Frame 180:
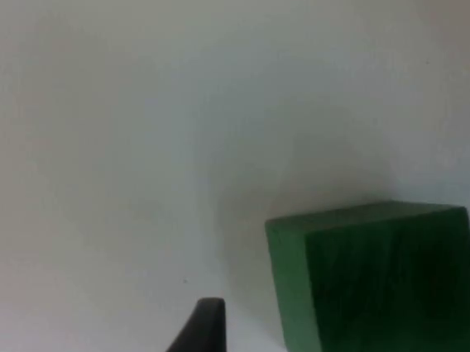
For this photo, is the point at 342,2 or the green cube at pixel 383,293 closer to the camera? green cube at pixel 383,293
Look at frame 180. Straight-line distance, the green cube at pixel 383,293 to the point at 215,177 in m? 0.072
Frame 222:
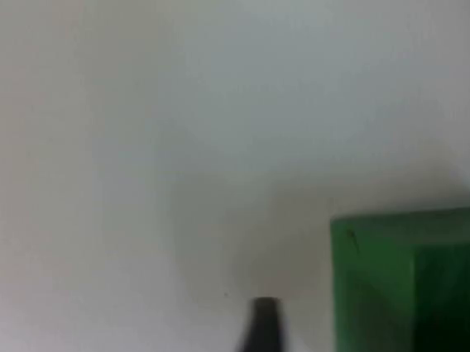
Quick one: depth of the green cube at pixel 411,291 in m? 0.097
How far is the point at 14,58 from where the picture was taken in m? 0.135
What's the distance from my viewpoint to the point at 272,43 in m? 0.142
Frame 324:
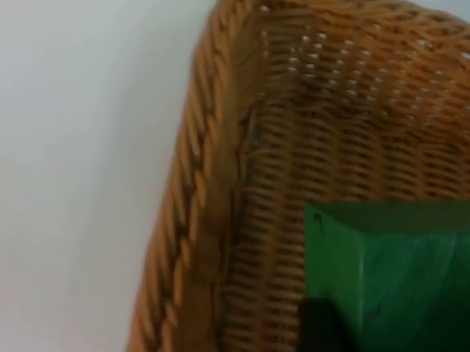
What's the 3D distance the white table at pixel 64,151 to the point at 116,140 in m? 0.024
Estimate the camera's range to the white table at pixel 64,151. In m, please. 0.236
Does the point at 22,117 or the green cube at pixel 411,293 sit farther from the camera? point at 22,117
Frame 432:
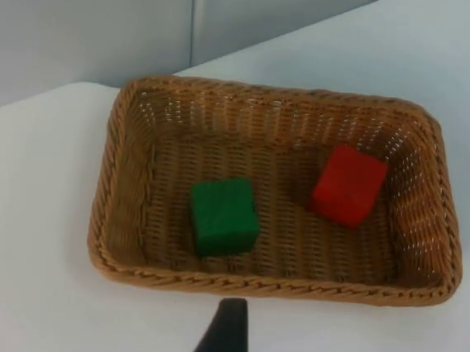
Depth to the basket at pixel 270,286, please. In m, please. 0.376
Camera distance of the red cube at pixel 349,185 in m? 0.427
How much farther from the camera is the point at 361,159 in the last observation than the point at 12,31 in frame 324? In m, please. 0.189
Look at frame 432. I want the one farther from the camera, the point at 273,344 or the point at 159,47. point at 159,47
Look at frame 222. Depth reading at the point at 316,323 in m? 0.144
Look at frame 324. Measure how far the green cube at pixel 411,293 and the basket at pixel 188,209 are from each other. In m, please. 0.093
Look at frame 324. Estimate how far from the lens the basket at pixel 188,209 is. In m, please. 0.171
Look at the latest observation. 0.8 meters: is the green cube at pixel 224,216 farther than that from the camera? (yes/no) No
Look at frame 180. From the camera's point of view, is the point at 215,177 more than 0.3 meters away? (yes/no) No
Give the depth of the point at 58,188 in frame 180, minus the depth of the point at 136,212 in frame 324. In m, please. -0.056
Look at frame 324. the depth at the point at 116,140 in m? 0.243
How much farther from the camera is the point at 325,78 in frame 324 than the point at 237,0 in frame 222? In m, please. 0.105
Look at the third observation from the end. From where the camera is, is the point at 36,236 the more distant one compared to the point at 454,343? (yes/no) Yes
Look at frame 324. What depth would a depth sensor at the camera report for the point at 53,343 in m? 0.206
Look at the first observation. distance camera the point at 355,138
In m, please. 0.191
